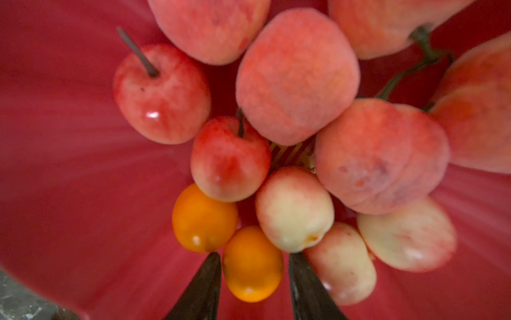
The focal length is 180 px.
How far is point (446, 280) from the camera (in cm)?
8.5
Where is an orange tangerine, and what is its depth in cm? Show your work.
Position in the image: (251, 276)
Endpoints: (228, 287), (273, 245)
Apparent size = √((273 - 228)² + (287 - 245)²) = 62 px
Physical size ≈ 2.6 cm
Distance = focal length · physical size / apparent size = 180 · 2.6 / 62 = 7.5 cm
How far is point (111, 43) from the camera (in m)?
0.074
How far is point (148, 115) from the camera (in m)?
0.065
